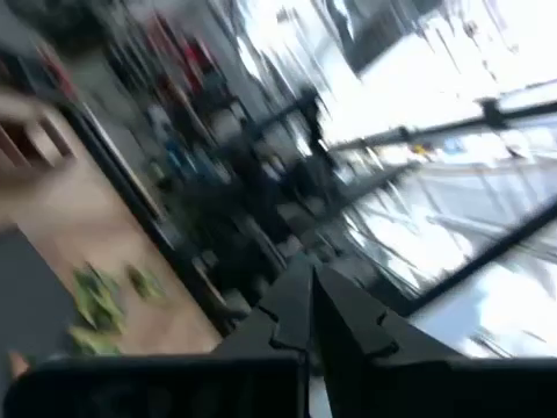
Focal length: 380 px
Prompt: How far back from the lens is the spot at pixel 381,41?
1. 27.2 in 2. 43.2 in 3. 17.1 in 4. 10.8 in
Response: 2

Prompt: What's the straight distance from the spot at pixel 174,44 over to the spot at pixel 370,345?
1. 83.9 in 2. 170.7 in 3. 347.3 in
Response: 1

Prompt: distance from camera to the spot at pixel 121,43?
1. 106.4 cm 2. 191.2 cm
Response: 2

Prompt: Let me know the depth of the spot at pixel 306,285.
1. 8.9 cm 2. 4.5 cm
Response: 1

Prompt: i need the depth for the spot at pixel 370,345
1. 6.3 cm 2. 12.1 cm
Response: 1

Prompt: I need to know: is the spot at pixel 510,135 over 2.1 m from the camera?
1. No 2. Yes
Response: 1

